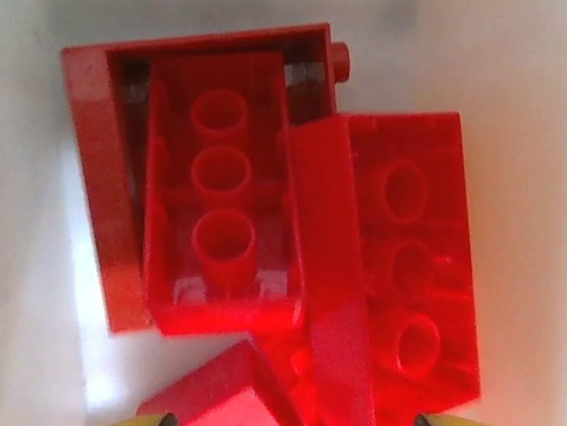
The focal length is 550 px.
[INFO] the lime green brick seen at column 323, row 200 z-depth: Lime green brick not found
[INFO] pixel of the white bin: column 508, row 180
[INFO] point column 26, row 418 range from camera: 12 centimetres
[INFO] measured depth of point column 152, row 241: 11 centimetres
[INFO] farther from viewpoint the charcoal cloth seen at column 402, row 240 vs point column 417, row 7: No charcoal cloth visible
